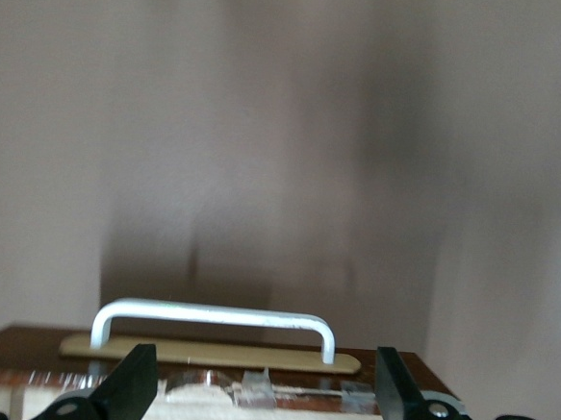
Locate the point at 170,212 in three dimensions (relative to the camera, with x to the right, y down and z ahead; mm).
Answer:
(-114, 3, 393)

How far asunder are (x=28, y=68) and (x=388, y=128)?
0.369 meters

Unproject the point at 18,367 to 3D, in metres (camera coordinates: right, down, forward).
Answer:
(-0.165, 0.100, 0.237)

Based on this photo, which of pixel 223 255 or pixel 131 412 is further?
pixel 223 255

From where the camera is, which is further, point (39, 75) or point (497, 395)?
point (497, 395)

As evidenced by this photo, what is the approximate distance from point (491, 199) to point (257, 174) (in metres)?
0.255

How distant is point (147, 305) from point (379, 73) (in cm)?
31.1

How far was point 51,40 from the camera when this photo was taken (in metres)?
0.376

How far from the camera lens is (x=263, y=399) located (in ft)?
0.774

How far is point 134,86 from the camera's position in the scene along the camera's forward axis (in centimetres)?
38.1

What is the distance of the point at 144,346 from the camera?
146mm

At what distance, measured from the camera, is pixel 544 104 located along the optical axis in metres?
0.390

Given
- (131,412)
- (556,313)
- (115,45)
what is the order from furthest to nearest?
(556,313), (115,45), (131,412)

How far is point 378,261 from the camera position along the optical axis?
1.318 feet

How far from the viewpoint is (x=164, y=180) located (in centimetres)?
39.0

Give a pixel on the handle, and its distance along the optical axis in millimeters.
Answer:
(211,317), 267 millimeters

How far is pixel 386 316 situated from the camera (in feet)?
1.336

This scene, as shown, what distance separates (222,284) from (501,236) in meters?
0.310
